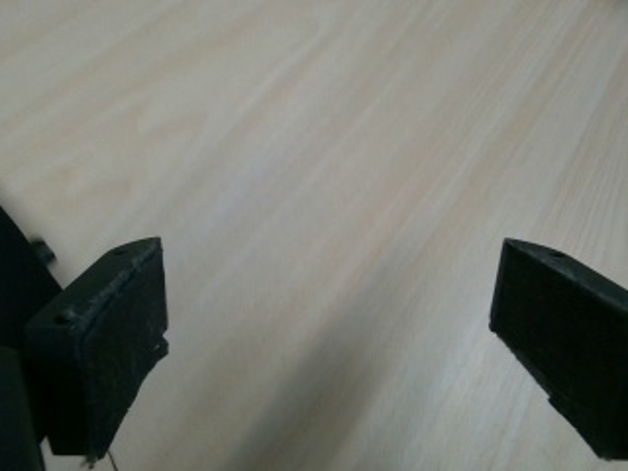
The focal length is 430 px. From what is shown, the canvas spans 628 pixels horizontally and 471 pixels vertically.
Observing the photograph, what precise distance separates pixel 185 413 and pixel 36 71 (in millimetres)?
149

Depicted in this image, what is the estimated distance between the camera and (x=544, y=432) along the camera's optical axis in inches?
5.42

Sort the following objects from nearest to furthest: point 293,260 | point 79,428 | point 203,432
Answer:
point 79,428, point 203,432, point 293,260

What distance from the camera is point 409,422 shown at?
0.133 meters

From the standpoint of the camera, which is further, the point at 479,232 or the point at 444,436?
the point at 479,232

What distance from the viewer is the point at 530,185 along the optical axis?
0.579 ft

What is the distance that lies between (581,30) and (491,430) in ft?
0.670

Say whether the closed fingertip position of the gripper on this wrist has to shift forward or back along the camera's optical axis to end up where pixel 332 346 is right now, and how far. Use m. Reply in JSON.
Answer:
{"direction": "forward", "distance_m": 0.026}

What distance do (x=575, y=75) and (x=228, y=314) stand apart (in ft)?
0.644

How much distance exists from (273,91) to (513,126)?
0.105 m

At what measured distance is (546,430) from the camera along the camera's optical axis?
0.453 feet

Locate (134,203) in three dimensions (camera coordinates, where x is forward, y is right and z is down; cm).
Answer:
(15.1, -6.5, -1.2)

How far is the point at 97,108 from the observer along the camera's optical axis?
0.165 metres

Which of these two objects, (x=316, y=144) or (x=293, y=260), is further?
(x=316, y=144)

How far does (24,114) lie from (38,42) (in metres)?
0.039

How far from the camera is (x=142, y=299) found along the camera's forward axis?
78 millimetres

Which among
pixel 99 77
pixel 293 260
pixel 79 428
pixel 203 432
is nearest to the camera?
pixel 79 428

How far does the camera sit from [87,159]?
0.509ft

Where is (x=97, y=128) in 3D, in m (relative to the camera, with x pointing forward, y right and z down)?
(0.161, -0.085, -0.042)

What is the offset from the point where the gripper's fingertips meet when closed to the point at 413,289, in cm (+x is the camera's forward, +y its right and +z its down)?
(3.8, 3.1, 1.1)

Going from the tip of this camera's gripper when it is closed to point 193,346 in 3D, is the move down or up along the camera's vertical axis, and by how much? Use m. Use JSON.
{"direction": "down", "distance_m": 0.028}

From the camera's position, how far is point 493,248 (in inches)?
6.39

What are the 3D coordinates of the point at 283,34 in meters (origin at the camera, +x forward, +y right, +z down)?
(0.195, -0.014, -0.092)

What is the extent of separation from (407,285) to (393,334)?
18 millimetres

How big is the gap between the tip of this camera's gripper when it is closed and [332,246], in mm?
41

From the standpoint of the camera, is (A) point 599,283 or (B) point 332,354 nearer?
(A) point 599,283

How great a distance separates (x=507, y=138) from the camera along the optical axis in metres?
0.185
